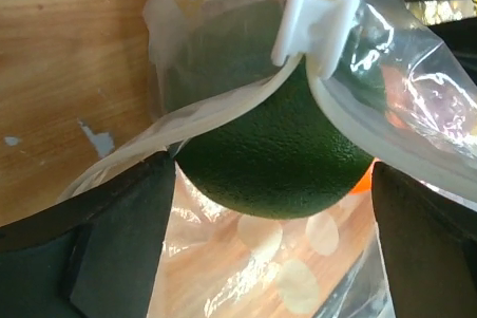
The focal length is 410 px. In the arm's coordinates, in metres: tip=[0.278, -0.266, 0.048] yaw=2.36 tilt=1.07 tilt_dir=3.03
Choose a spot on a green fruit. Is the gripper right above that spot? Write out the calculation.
Green fruit: at (280, 163)
Spot straight below the gripper: (271, 166)
Offset right in the picture ≈ -0.018 m, after correcting for the viewing angle (in raw pixels, the point is right of the landing spot)
Offset up in the picture ≈ 0.011 m
Picture right, in the arm's axes = (cos(yaw), sin(yaw)) = (cos(2.36), sin(2.36)) = (-0.710, 0.704)
Picture up, in the arm's axes = (-sin(yaw), cos(yaw)) = (-0.704, -0.710)
Move = offset right × picture right + offset up × picture up = -0.018 × (-0.710, 0.704) + 0.011 × (-0.704, -0.710) = (0.005, -0.020) m
Target = tip + move = (0.278, -0.266) + (0.005, -0.020) = (0.283, -0.286) m
Distance to move = √(0.005² + (-0.020)²) = 0.021 m
Lined up (within 0.02 m)? 0.021 ≥ 0.02, so no
